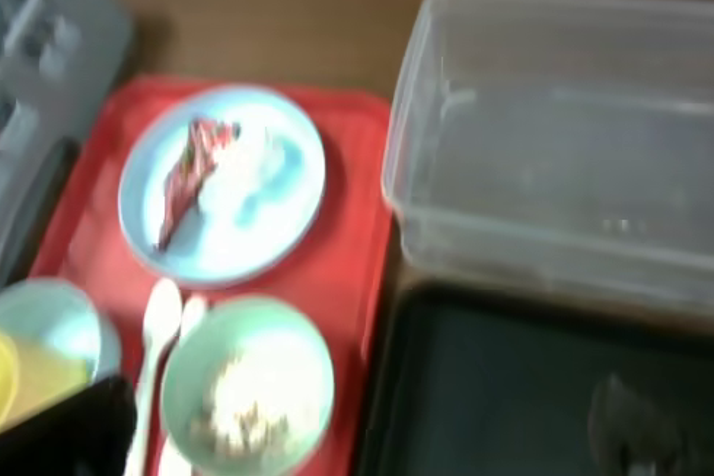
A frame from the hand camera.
required lateral move for the black tray @ (512, 387) = right
